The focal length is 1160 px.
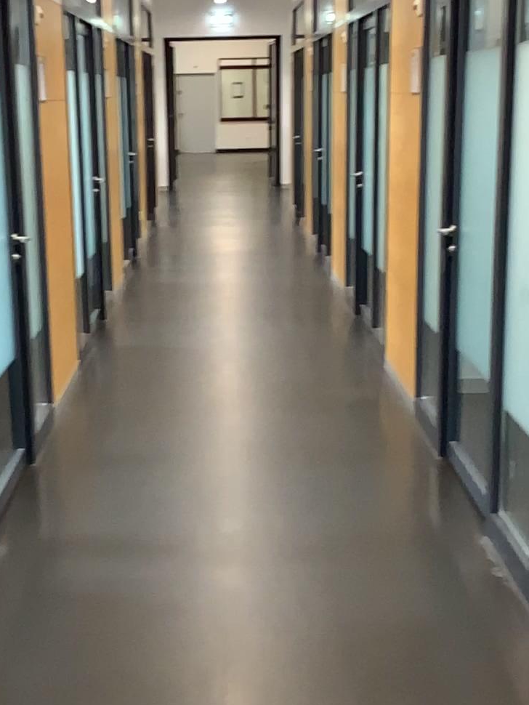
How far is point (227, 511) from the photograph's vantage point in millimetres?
4500

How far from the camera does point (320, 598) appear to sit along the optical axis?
3751mm

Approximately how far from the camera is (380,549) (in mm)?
4136

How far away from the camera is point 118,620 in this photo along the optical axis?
3599 mm

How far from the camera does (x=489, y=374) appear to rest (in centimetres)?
489

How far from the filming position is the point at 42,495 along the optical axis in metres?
4.67
